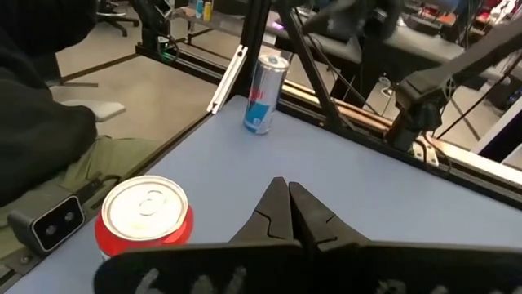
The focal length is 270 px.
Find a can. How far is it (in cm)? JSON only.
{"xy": [271, 70], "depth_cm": 42.5}
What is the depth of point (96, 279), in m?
0.036
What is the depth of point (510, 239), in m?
0.434
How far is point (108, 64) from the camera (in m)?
2.196
